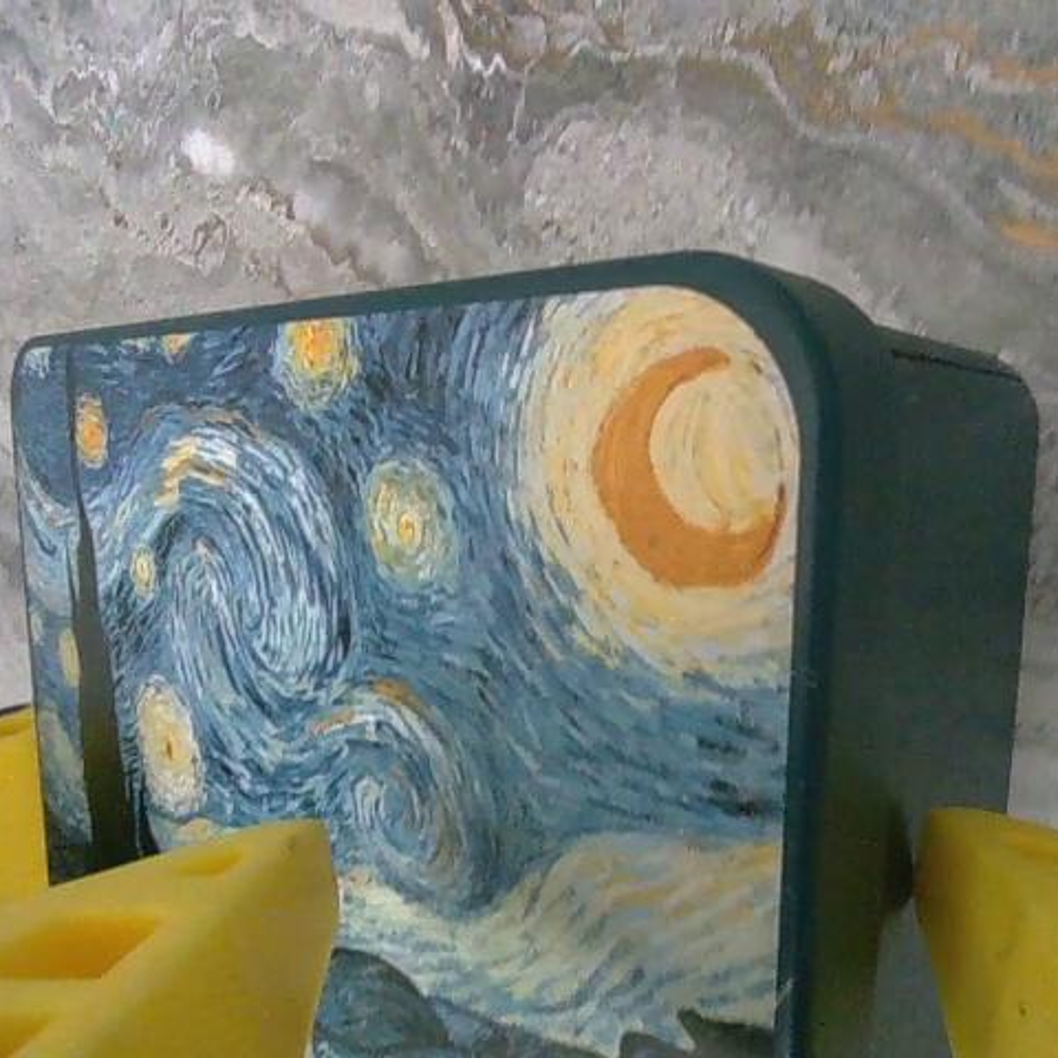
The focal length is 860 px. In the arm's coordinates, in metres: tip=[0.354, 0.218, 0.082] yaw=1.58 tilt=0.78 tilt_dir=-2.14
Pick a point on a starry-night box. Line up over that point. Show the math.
Starry-night box: at (596, 585)
Going straight down, the gripper lands at: (625, 855)
Error right in the image ≈ 0.006 m, ignoring height (the point only appears left of the landing spot because of the viewpoint)
Error up in the image ≈ 0.031 m
Image right, in the arm's axes = (cos(yaw), sin(yaw)) = (cos(1.58), sin(1.58)) = (-0.009, 1.000)
Image up, in the arm's axes = (-sin(yaw), cos(yaw)) = (-1.000, -0.009)
Move = error right × image right + error up × image up = 0.006 × (-0.009, 1.000) + 0.031 × (-1.000, -0.009) = (-0.031, 0.006) m
Goal = tip + move = (0.354, 0.218) + (-0.031, 0.006) = (0.323, 0.224) m
Distance to move = √((-0.031)² + 0.006²) = 0.032 m
Lined up already (within 0.02 m)? 0.032 ≥ 0.02, so no
